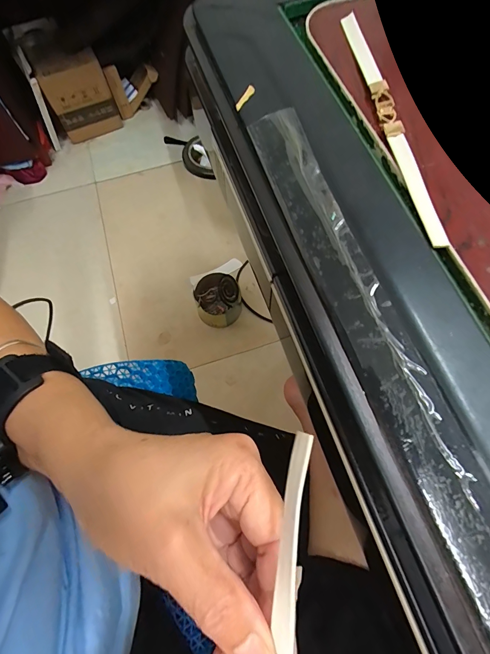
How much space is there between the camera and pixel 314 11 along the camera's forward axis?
259 millimetres

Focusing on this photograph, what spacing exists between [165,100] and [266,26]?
49.37 inches

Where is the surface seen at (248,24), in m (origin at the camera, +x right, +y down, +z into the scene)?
(0.002, -0.243, 0.246)

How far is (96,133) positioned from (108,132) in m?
0.042

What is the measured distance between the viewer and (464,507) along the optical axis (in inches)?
5.80

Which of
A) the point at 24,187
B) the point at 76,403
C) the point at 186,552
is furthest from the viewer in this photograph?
the point at 24,187

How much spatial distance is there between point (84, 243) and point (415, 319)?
3.991 ft

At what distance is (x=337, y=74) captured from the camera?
236 millimetres

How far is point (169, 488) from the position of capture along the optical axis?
14.6cm

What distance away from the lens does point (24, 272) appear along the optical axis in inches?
43.52

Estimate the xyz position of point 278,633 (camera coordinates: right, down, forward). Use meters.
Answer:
(0.013, 0.121, 0.136)

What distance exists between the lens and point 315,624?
0.260 metres

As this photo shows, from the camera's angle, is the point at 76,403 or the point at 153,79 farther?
the point at 153,79

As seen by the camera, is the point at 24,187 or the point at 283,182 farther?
the point at 24,187

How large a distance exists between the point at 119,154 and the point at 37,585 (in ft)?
4.268

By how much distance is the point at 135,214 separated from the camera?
3.690ft

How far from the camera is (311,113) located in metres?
0.216

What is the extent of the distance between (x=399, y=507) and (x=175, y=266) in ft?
3.156

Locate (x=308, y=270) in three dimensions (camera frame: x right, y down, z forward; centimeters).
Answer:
(3.8, -3.5, 19.4)

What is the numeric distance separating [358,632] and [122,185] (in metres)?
1.285

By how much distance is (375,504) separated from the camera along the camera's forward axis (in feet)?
0.598

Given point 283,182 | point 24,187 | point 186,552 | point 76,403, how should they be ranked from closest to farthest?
point 186,552 → point 76,403 → point 283,182 → point 24,187

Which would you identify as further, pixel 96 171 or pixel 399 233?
pixel 96 171
